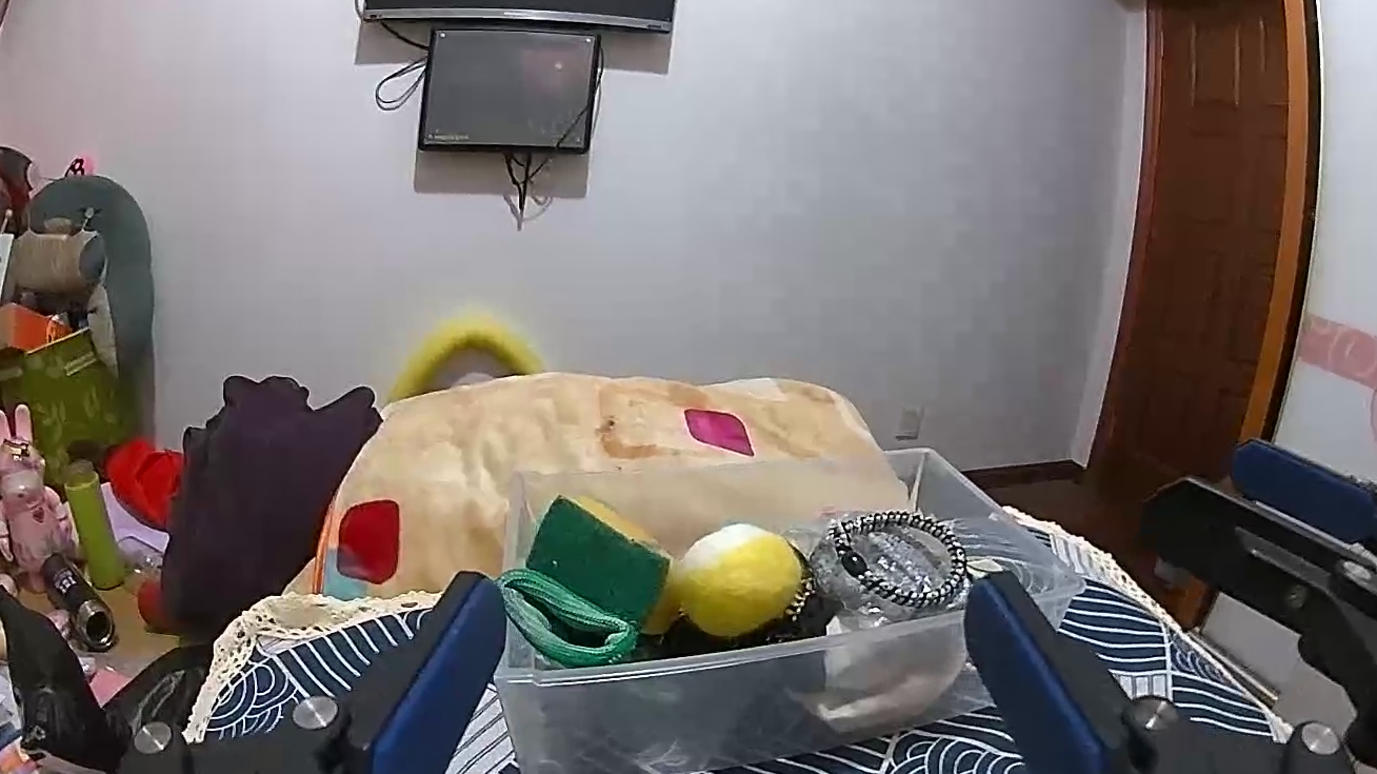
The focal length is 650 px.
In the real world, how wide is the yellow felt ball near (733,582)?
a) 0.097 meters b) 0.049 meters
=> b
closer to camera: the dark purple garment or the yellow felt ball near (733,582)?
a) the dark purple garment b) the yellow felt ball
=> b
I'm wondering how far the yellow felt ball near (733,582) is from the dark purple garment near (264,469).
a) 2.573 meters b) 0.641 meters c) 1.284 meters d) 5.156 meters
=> b
